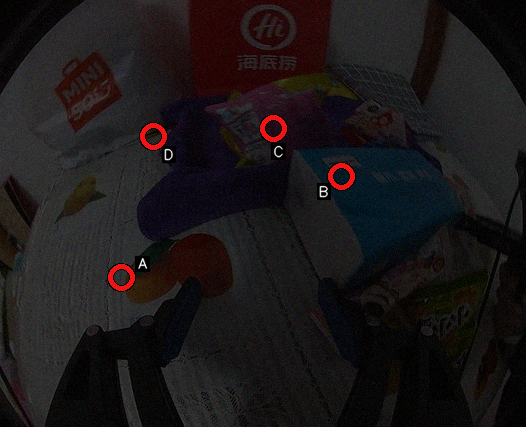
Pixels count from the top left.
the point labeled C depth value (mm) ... 131
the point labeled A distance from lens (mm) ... 124
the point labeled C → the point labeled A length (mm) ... 157
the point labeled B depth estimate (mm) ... 109
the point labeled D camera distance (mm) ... 247
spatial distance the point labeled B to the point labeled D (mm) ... 268
